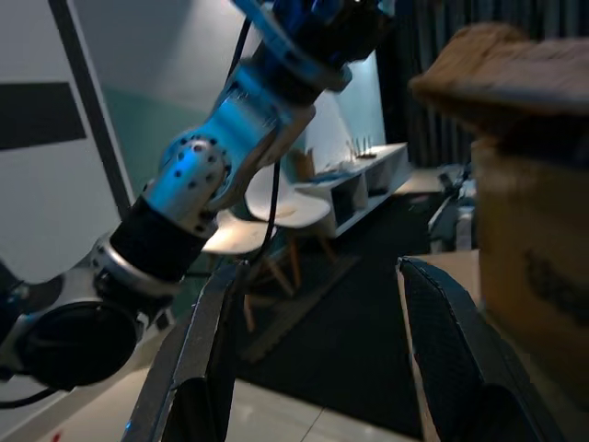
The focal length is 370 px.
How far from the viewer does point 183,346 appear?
72mm

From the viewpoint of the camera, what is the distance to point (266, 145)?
247 millimetres

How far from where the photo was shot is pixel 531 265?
298 mm

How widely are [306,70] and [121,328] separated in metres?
0.20

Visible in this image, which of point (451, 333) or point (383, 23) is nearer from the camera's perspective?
point (451, 333)

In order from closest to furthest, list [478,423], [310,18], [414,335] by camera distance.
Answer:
[478,423]
[414,335]
[310,18]

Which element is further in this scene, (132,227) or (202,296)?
(132,227)

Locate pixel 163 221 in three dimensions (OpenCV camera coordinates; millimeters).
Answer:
(-85, 3, 241)

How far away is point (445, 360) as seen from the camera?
7.7 centimetres

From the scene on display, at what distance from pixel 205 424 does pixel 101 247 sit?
0.687 ft

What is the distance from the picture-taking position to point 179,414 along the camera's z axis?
0.209 ft

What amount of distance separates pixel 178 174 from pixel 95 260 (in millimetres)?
80

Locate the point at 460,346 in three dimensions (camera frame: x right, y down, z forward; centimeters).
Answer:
(3.2, 2.5, 7.2)

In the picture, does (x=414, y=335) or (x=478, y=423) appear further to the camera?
(x=414, y=335)

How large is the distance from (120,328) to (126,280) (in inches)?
1.22

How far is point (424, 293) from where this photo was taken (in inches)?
3.61

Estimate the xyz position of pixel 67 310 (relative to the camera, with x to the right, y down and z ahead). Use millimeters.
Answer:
(-139, 58, 227)

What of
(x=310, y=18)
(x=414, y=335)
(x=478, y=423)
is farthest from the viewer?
(x=310, y=18)

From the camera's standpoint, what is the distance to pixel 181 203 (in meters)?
0.24

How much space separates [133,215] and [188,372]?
202mm

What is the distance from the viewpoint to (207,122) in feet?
0.80

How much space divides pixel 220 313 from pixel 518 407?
0.187 feet

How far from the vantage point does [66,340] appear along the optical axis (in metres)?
0.23
